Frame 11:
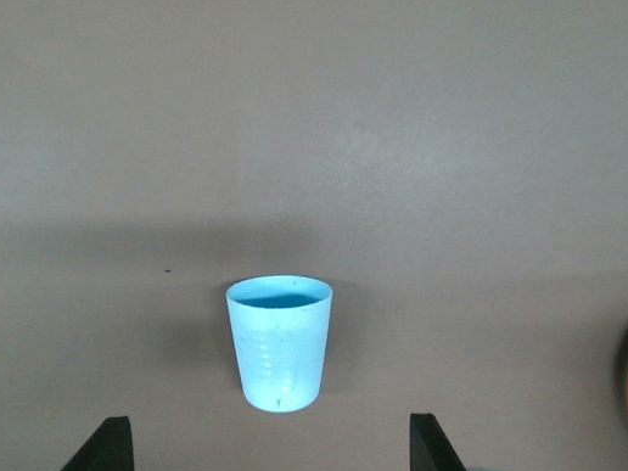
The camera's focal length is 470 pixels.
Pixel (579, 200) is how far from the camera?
Approximately 35.2 cm.
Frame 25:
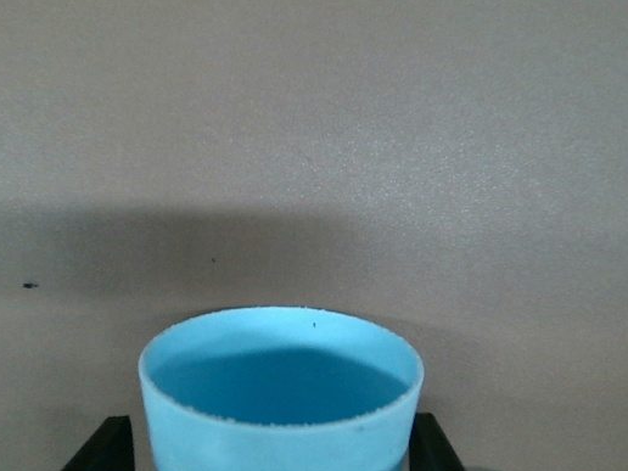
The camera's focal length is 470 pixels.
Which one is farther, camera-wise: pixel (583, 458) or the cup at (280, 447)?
That would be pixel (583, 458).
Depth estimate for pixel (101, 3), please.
About 14.9 cm from the camera.
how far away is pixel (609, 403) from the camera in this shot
Its depth is about 15.9 cm.
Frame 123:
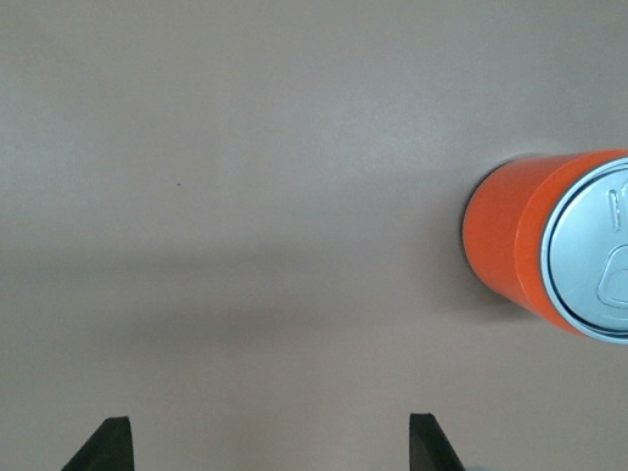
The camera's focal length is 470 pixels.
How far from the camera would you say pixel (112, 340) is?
Depth: 63.4 cm.
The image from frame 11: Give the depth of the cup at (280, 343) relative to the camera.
Around 29.7 cm.
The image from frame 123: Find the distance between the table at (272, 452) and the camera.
Estimated at 65.1 cm.
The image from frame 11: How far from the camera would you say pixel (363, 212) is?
Depth: 35.2 cm.
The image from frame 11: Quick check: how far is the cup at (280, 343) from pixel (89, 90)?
My estimate is 23.2 cm.
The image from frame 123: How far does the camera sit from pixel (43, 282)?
Around 62.7 cm.
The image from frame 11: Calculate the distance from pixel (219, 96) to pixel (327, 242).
Close to 13.3 cm.
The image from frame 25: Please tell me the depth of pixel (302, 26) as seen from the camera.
The depth is 14.9 cm.
